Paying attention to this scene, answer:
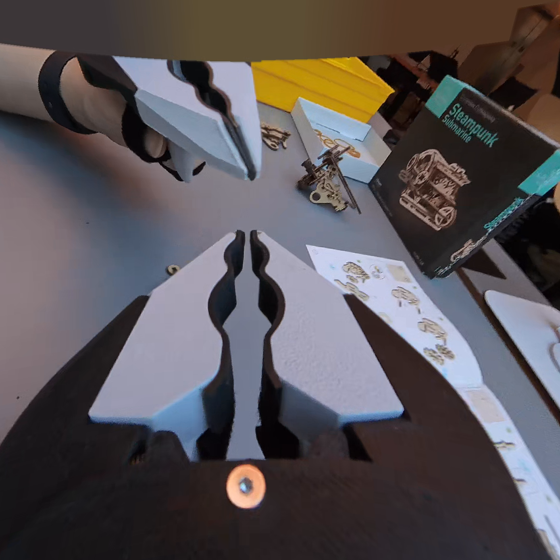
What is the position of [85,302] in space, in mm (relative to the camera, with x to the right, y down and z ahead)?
(-126, 14, 199)

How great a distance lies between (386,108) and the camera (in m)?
3.220

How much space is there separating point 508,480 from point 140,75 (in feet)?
0.593

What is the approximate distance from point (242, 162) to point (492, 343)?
36.5 centimetres

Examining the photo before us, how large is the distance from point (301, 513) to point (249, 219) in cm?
30.0

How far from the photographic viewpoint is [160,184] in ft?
0.995

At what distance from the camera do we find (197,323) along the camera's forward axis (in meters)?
0.085

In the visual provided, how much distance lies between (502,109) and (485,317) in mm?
230

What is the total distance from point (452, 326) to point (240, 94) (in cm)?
31.3

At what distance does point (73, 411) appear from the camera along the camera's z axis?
6.3cm

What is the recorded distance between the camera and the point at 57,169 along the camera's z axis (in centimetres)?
25.8

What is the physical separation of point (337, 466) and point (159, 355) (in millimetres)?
44

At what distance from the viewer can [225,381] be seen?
74 mm

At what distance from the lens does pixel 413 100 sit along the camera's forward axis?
358.8cm

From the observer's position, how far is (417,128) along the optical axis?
1.466 feet

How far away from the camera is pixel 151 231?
26.2 cm

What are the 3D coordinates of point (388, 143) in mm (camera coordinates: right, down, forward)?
(231, -298, 710)

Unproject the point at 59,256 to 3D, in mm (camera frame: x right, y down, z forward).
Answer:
(-153, -16, 210)
